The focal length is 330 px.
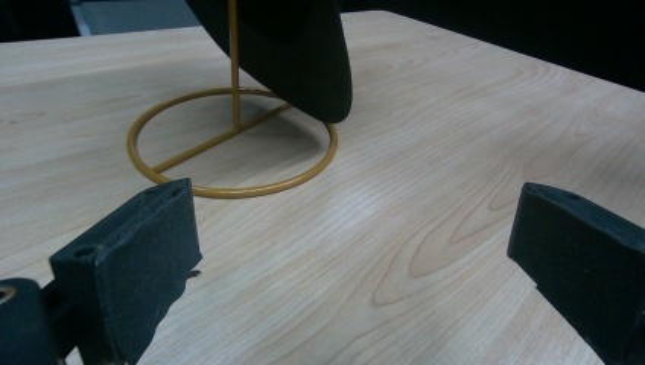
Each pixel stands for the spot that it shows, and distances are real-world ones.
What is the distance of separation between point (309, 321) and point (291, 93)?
0.152 metres

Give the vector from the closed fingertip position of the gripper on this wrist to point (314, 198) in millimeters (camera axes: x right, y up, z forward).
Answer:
(-15, -3, 101)

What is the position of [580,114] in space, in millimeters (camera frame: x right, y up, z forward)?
(292, 77, 370)

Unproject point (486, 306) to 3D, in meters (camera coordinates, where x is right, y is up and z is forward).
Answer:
(0.081, -0.062, 0.164)

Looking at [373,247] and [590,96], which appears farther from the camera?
[590,96]

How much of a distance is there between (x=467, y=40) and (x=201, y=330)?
638 millimetres

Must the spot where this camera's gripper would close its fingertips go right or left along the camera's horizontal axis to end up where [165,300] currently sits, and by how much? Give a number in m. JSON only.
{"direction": "left", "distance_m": 0.046}

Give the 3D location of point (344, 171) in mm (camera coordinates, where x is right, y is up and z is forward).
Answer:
(16, 9, 242)

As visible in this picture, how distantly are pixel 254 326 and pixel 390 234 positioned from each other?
3.64 inches

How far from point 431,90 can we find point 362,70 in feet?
0.290

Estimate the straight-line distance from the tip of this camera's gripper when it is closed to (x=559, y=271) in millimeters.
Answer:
60

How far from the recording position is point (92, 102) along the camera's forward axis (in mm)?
288

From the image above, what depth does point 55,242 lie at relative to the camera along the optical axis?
0.170 m

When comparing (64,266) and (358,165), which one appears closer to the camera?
(64,266)

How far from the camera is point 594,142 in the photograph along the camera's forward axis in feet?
1.047

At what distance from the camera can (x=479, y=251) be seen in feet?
0.631

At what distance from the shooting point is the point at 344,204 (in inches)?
8.40

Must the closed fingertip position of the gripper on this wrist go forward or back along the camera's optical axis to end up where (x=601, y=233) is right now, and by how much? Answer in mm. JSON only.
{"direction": "back", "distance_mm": 49}

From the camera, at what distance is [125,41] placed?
1.371ft

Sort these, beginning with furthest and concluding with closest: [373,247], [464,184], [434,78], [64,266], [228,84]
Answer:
[434,78], [228,84], [464,184], [373,247], [64,266]

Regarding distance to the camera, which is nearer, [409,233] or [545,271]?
[545,271]

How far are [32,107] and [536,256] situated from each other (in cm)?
36.0

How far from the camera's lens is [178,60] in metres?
0.383

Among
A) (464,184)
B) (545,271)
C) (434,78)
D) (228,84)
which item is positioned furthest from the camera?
(434,78)

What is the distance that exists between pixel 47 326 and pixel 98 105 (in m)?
0.293

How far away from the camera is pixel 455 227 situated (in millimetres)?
206

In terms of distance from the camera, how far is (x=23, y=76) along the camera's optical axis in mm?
313
